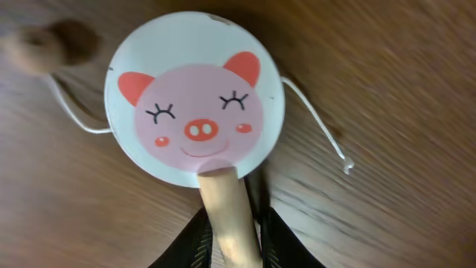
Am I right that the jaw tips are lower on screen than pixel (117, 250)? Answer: no
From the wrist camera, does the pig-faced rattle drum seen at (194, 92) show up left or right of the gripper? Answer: left
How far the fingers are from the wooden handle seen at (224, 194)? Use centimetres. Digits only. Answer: 2.6
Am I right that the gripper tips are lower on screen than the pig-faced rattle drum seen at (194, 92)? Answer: yes
